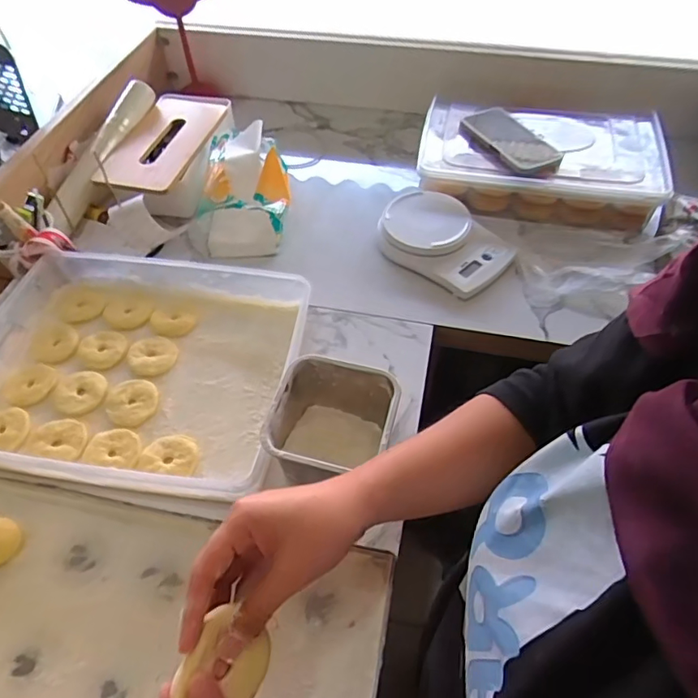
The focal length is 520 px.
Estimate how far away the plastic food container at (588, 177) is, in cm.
82.7
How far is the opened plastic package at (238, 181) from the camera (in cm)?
77.4
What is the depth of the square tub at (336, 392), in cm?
54.1
